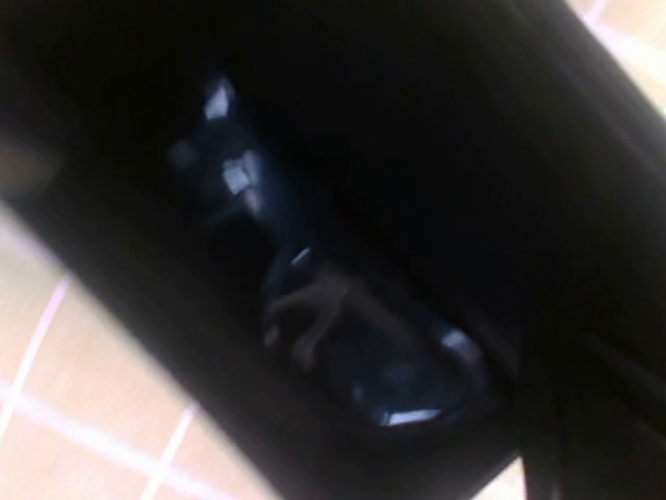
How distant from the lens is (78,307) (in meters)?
0.185

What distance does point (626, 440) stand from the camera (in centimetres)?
7.8

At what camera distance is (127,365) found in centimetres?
18.7

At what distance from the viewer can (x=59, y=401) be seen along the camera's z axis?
0.189 metres

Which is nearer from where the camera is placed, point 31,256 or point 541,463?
point 541,463

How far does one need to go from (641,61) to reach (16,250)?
181 mm

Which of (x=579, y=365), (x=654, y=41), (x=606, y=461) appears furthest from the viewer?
(x=654, y=41)

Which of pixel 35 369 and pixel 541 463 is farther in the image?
pixel 35 369

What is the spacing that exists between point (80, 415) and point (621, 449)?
0.159 metres

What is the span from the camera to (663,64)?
6.61 inches

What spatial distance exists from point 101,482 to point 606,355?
0.152 m

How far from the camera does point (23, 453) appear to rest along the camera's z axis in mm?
191

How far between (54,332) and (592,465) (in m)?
0.159

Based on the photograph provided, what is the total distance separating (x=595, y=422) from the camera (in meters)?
0.083

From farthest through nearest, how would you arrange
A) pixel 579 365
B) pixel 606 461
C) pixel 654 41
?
pixel 654 41, pixel 579 365, pixel 606 461

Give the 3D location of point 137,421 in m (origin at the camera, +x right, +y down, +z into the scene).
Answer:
(-0.057, 0.047, 0.189)

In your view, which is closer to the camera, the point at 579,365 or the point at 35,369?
the point at 579,365

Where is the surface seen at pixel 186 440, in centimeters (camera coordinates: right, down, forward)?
(-4.3, 5.3, 19.0)

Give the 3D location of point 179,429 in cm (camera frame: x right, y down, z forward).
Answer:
(-4.5, 5.0, 18.9)

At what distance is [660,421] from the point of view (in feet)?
0.283

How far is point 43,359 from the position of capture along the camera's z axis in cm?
18.8

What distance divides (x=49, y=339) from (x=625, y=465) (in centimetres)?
16.3

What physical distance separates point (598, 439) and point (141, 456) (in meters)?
0.147
